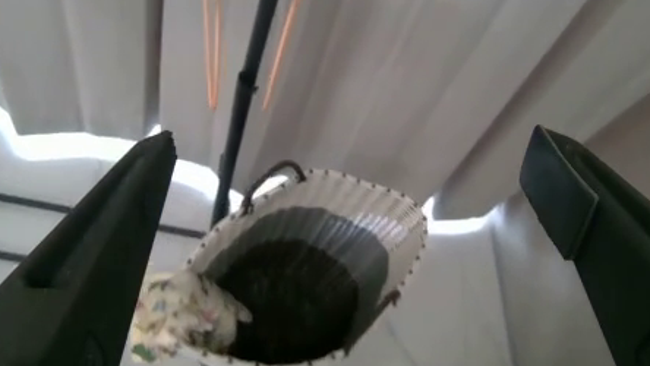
Pixel (264, 224) is how far from the camera in cm? -> The camera is separated from pixel (264, 224) by 106.4 centimeters.
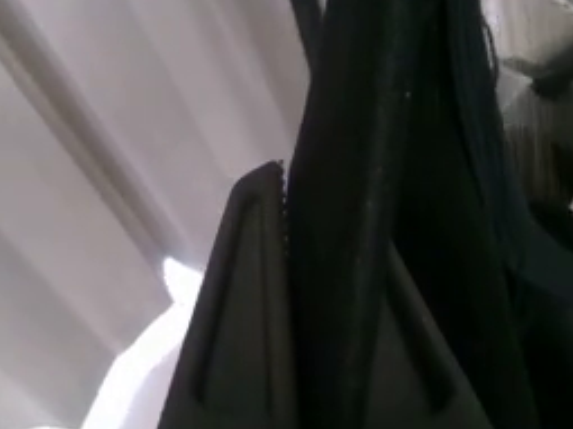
Pixel (86, 1) is how far from the camera in cm? -> The camera is separated from pixel (86, 1) by 97.7 centimeters.
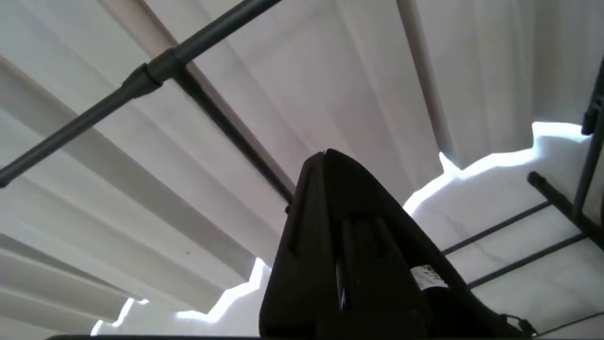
Pixel (192, 196) is how far from the camera in cm? -> The camera is separated from pixel (192, 196) by 101.3 centimeters.
